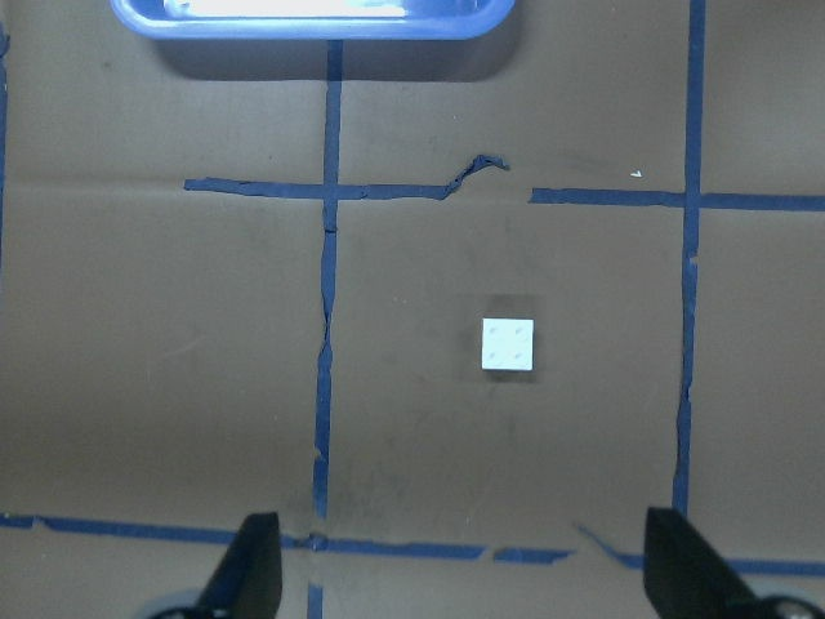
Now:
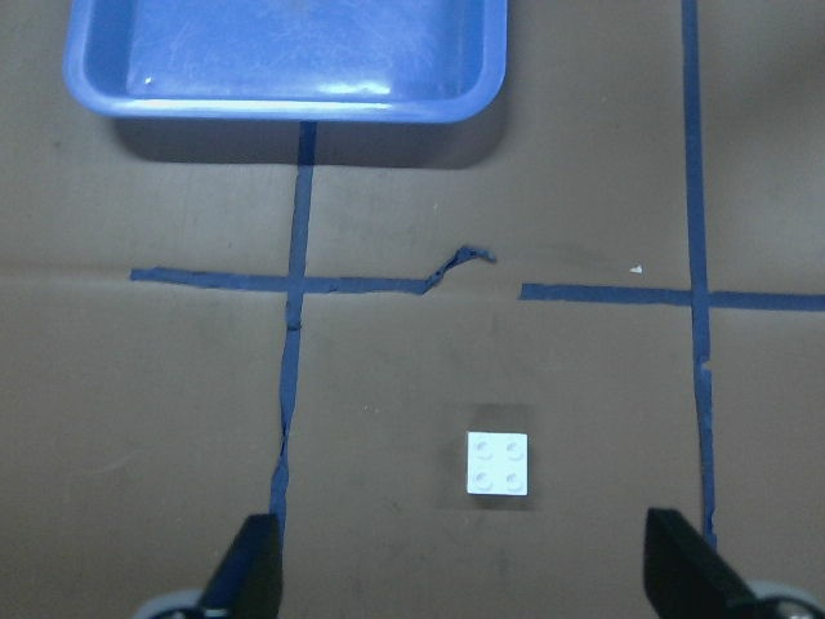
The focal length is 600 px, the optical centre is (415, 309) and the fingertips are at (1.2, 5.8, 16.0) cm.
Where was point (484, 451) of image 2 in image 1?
[495, 335]
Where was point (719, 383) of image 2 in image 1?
[704, 275]
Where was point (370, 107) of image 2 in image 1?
[392, 24]
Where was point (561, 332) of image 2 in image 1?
[566, 231]
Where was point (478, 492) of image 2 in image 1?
[490, 368]
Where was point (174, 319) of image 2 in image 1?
[226, 224]
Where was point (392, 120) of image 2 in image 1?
[413, 37]
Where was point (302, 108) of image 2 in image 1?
[328, 27]
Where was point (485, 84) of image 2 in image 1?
[500, 0]
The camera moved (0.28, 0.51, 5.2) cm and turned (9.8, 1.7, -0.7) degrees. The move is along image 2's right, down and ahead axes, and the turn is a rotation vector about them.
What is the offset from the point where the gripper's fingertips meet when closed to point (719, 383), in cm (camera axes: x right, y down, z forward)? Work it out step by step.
Match in image 1: (704, 275)
Lens distortion: small
Corrected for the turn = (704, 275) rotated by (-9.8, -1.7, 0.7) degrees = (684, 381)
Parallax in x = 684 − 719 = -35 px
Pixels from centre = 684 − 415 = 269 px
Depth = (focal length × move right − pixels from centre × move ahead) / parallax = (600 × 0.28 − 269 × 5.2) / (-35) = (168 − 1398.8) / (-35) = -1230.8 / (-35) = 35.2 cm
Right of the camera = (x − centre x) × depth / focal length = (719 − 415) × 35.2 / 600 = 17.8 cm
Down from the camera = (y − centre y) × depth / focal length = (383 − 309) × 35.2 / 600 = 4.3 cm
From the fingertips = (right, down, depth) − fingertips = (17.8, 4.3, 35.2) − (1.2, 5.8, 16.0) = (16.6, -1.5, 19.2) cm
Between the fingers? no
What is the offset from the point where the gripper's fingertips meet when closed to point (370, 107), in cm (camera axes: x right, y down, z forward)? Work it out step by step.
Match in image 1: (392, 24)
Lens distortion: small
Corrected for the turn = (392, 24) rotated by (-9.8, -1.7, 0.7) degrees = (379, 141)
Parallax in y = 141 − 107 = 34 px
Pixels from centre = 141 − 309 = -168 px
Depth = (focal length × move down − pixels from centre × move ahead) / parallax = (600 × 0.51 − (-168) × 5.2) / 34 = (306 − (-873.6)) / 34 = 1179.6 / 34 = 34.7 cm
Right of the camera = (x − centre x) × depth / focal length = (370 − 415) × 34.7 / 600 = -2.6 cm
Down from the camera = (y − centre y) × depth / focal length = (107 − 309) × 34.7 / 600 = -11.7 cm
From the fingertips = (right, down, depth) − fingertips = (-2.6, -11.7, 34.7) − (1.2, 5.8, 16.0) = (-3.8, -17.5, 18.7) cm
Between the fingers? no
